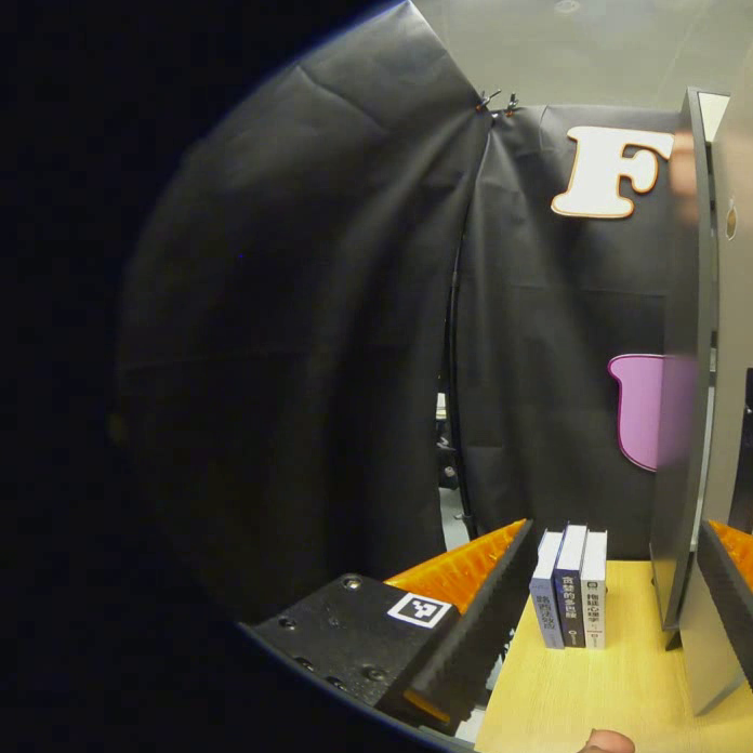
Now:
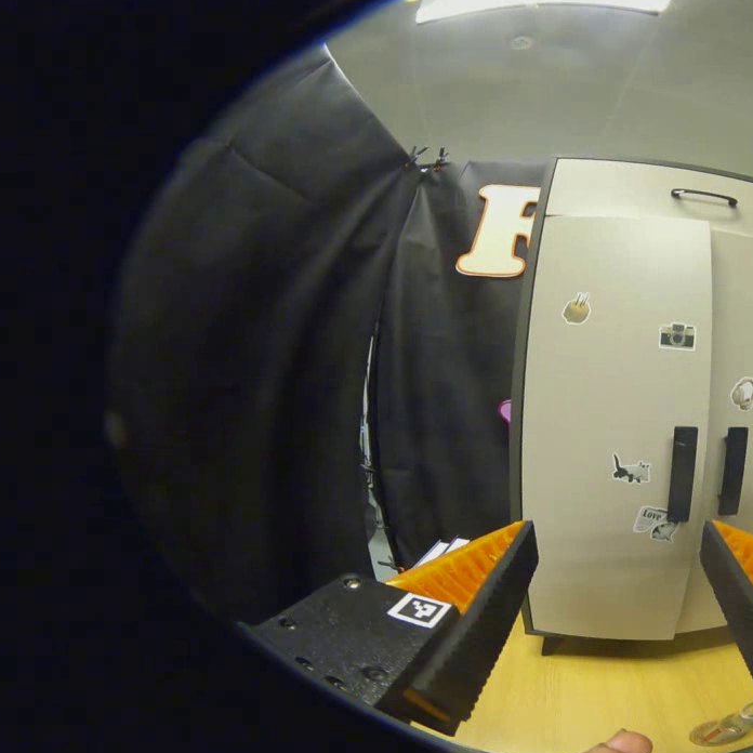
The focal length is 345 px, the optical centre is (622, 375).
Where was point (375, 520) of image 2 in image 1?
[453, 504]
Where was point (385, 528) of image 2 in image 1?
[464, 514]
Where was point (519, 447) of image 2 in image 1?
[707, 405]
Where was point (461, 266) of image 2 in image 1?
[557, 206]
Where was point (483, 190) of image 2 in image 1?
[571, 132]
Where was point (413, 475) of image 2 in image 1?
[502, 450]
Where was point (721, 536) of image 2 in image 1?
on the gripper
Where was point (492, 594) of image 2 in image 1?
on the gripper
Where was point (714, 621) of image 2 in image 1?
out of view
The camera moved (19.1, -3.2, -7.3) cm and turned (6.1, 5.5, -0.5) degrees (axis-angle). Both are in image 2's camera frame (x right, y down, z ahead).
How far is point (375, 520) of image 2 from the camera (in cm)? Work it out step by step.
Match in image 1: (453, 504)
Lens distortion: too large to triangulate
Depth ≈ 65.1 cm
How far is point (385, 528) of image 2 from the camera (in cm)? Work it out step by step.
Match in image 1: (464, 514)
Lens distortion: too large to triangulate
Depth ≈ 64.5 cm
